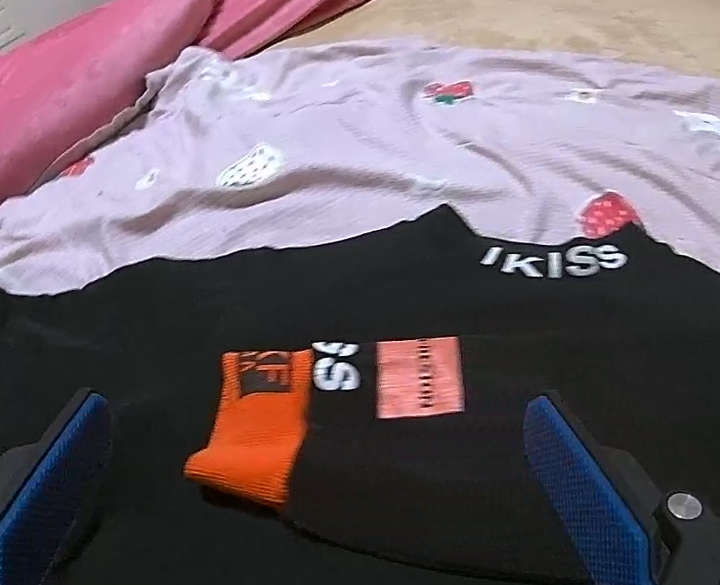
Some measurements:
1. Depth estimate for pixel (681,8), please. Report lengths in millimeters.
793 mm
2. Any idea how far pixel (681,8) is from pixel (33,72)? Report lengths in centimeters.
121.1 cm
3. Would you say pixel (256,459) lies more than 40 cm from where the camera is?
no
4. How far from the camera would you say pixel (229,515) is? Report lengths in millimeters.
211 mm
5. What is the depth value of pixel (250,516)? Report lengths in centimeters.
21.0 cm
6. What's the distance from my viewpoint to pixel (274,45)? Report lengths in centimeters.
81.9 cm
